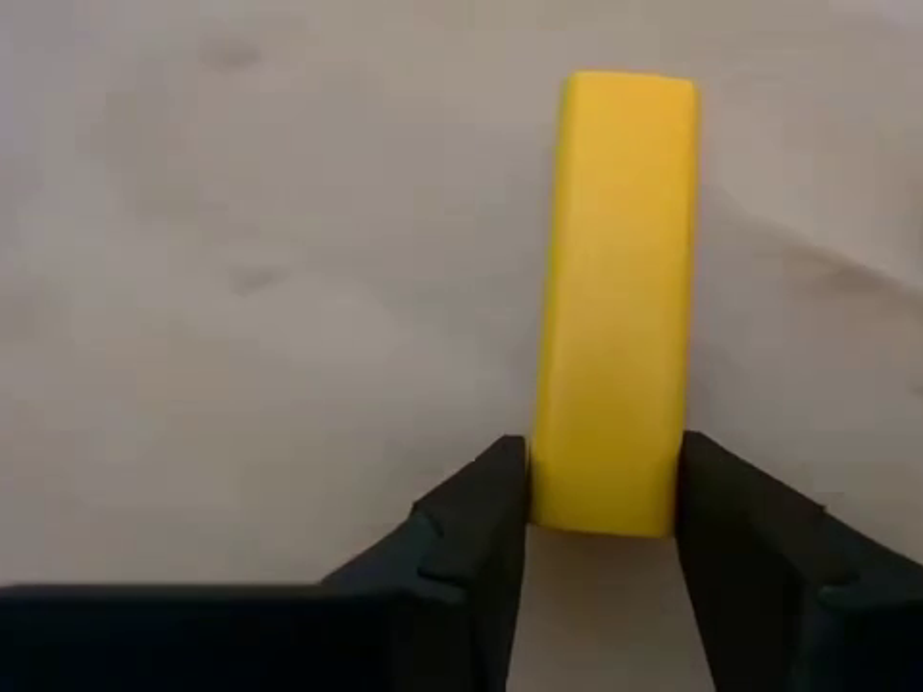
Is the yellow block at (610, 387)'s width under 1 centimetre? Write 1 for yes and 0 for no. 0
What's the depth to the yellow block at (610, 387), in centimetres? 8.7 centimetres
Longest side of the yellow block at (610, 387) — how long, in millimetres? 68 millimetres
